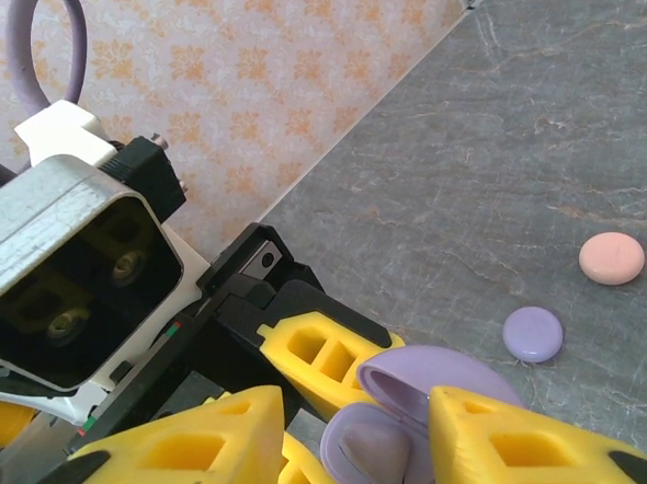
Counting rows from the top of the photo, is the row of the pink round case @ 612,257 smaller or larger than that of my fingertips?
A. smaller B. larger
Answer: A. smaller
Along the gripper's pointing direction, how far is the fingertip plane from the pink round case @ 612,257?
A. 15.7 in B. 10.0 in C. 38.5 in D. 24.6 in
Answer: B. 10.0 in
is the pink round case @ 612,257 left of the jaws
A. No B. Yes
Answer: A. No
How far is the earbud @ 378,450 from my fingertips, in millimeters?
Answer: 17 mm
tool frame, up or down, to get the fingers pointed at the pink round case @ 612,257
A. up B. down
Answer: B. down
